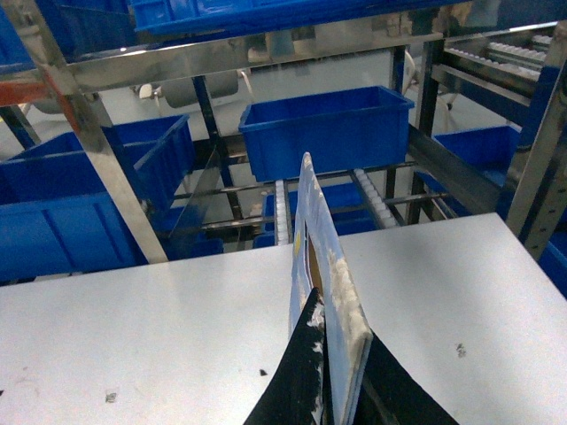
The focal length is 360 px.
**Depth estimate for the surface at (89, 304), please. Report lengths in centimeters.**
58.4 centimetres

**depth of the surface at (448, 254)
Report lengths in centimeters.**
56.6 centimetres

**Work out how much farther the surface at (54, 151) lies from the camera than the surface at (174, 337) does. Report lengths in centimeters.**
59.1 centimetres

**Is the camera more than 49 centimetres away from the surface at (518, 53)? Reply YES or NO.**
YES

**does the surface at (371, 96) sit closer to the lens than the surface at (244, 317) does
Reply YES or NO.**
NO

